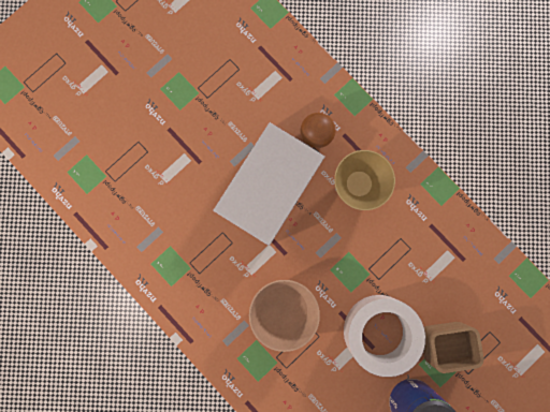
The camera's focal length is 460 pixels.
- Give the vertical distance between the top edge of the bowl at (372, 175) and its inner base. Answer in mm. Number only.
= 46
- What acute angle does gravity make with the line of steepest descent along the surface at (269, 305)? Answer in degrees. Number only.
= 90
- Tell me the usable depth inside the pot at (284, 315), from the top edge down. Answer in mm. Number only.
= 45
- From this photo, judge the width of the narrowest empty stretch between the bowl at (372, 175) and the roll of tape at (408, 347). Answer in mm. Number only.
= 136
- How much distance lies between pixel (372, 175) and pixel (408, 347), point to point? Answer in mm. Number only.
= 273
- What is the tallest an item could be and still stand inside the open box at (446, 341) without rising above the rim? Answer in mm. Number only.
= 44
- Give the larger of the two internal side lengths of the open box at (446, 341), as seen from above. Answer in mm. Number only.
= 65
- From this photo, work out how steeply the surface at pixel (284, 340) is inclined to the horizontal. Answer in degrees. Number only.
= 72
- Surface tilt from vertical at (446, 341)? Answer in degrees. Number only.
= 90
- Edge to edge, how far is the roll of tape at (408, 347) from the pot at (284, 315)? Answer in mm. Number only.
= 47
